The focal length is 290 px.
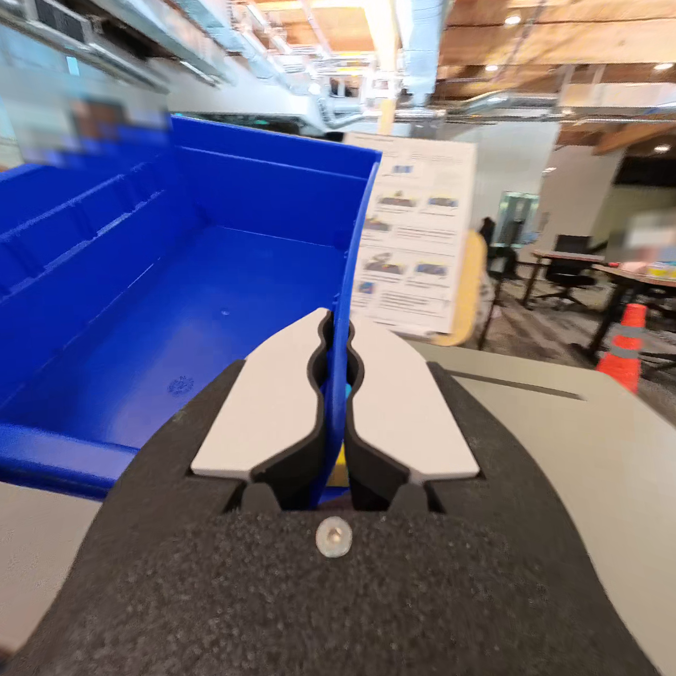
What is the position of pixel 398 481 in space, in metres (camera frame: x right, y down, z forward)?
(0.014, 0.032, 0.066)

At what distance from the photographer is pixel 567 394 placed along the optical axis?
0.636 meters

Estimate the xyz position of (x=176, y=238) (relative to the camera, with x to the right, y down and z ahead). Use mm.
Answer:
(-165, -102, 298)

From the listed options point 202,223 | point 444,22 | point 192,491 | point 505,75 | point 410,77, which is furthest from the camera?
point 505,75

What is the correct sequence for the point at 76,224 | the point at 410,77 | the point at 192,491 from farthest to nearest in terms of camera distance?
the point at 410,77
the point at 76,224
the point at 192,491

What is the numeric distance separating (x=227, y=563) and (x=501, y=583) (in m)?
0.042

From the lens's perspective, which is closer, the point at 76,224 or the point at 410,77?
the point at 76,224

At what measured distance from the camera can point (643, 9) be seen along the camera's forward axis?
10.400 feet

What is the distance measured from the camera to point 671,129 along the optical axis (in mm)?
4844

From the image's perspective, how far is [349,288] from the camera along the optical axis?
0.135 metres

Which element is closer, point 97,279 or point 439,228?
point 97,279

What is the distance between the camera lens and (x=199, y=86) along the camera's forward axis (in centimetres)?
479.0

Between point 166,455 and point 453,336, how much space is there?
53.6 centimetres

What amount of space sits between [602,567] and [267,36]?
571.5cm

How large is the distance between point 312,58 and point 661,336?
580.4 centimetres

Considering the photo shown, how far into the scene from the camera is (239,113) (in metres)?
4.879

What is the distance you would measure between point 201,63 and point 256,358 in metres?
5.713

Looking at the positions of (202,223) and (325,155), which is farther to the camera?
(202,223)

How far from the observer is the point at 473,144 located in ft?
2.034

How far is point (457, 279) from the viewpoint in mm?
551

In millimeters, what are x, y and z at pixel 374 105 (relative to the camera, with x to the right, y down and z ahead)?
(596, -3716, 4616)

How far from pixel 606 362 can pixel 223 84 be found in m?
6.193

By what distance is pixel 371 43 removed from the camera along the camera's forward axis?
4.025 metres
